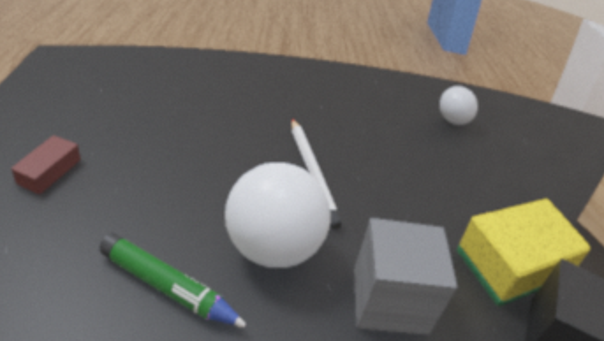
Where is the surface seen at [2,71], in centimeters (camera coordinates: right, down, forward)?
(-146.7, -55.2, 211.6)

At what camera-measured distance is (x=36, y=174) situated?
0.340 meters

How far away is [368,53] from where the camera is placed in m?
2.614

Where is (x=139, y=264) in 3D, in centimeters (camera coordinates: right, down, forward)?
(-10.0, 5.7, 28.8)

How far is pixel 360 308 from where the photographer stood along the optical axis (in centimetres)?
29.1

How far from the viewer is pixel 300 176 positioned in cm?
29.6

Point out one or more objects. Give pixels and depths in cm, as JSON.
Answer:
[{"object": "block", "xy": [402, 276], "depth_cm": 26.6}, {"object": "sponge", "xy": [518, 248], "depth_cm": 31.8}, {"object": "box", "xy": [580, 326], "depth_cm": 25.5}, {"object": "marker", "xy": [168, 280], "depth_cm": 28.1}, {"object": "ball", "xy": [277, 215], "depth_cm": 28.0}]

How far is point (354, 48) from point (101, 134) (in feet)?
7.759

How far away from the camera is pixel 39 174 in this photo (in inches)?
13.40

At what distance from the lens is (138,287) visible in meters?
0.292

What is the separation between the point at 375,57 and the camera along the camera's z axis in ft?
8.498

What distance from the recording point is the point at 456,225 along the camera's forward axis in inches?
15.00
